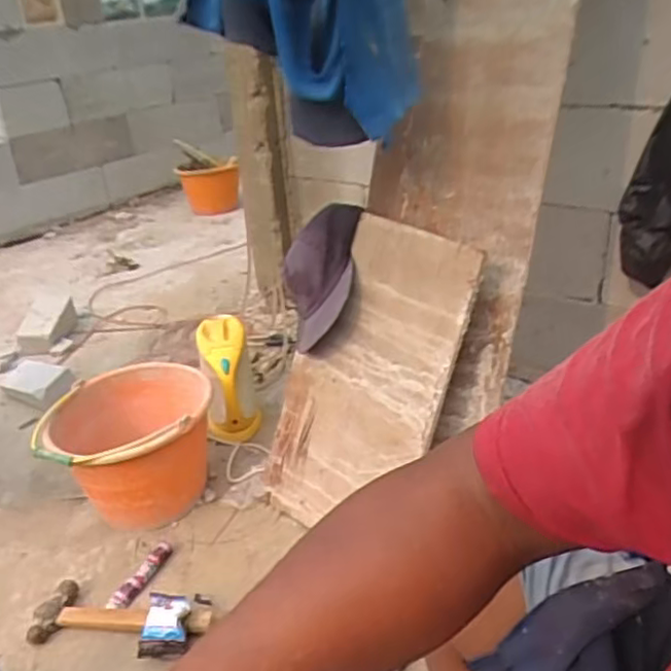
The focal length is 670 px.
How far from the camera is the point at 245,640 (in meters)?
0.316

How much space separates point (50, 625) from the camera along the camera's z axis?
3.494 ft

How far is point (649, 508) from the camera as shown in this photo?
291 millimetres

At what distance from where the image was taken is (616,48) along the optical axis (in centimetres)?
112.6

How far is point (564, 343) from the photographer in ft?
5.241

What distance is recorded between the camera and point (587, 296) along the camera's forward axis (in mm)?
1444

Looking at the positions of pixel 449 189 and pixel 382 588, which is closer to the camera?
pixel 382 588

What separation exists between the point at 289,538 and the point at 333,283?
1.572 ft

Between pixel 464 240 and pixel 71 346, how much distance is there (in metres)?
1.454

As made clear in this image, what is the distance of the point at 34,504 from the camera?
138.7 centimetres

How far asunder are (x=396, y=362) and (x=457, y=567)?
750mm

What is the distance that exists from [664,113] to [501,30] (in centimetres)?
43.0

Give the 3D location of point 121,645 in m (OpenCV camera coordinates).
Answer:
(-0.334, 0.485, 1.047)

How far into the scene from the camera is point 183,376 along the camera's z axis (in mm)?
1389

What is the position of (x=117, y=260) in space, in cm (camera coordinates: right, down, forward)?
(-90.7, -31.1, 279.1)

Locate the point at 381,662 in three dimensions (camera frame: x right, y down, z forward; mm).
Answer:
(24, 169, 345)

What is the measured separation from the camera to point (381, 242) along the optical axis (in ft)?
3.569

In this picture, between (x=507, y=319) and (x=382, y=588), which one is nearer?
(x=382, y=588)

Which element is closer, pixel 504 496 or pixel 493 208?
pixel 504 496

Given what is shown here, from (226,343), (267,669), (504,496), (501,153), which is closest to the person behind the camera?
(267,669)

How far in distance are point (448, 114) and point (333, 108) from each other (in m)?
0.227

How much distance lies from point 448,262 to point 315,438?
0.419 m

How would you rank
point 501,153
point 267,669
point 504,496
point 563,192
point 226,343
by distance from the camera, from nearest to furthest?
point 267,669 < point 504,496 < point 501,153 < point 563,192 < point 226,343
